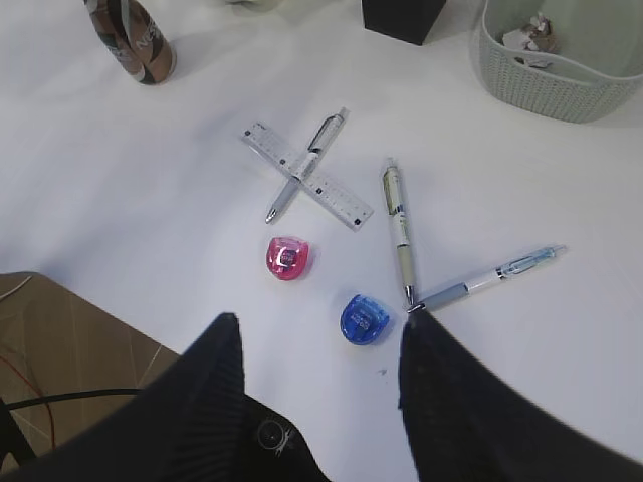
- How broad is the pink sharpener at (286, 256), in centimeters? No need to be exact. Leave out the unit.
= 4
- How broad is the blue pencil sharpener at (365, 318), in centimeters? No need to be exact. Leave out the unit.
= 4
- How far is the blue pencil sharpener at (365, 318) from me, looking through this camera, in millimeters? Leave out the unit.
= 429
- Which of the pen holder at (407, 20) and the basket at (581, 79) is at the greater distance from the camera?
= pen holder
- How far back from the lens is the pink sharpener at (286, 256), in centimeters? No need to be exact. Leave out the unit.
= 46
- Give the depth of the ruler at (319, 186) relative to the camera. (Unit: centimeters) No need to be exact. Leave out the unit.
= 50
